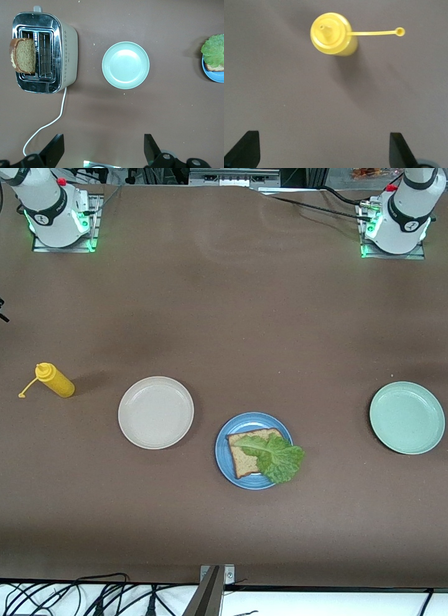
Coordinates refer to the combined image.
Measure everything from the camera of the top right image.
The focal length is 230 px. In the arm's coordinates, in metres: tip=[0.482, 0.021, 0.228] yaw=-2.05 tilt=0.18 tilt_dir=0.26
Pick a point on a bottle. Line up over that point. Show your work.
Bottle: pixel (331, 34)
Going straight down, the gripper lands at: (351, 91)
Gap right in the picture ≈ -0.008 m
Gap up in the picture ≈ 0.083 m
Picture right, in the arm's axes = (cos(yaw), sin(yaw)) = (cos(-2.05), sin(-2.05)) = (-0.461, -0.887)
Picture up, in the arm's axes = (-sin(yaw), cos(yaw)) = (0.887, -0.461)
Move = gap right · picture right + gap up · picture up = -0.008 · (-0.461, -0.887) + 0.083 · (0.887, -0.461) = (0.077, -0.031) m
New position = tip + move = (0.482, 0.021) + (0.077, -0.031) = (0.559, -0.010) m
Distance to move = √(0.077² + (-0.031)²) = 0.083 m
Already lined up (within 0.02 m)? 0.083 ≥ 0.02, so no
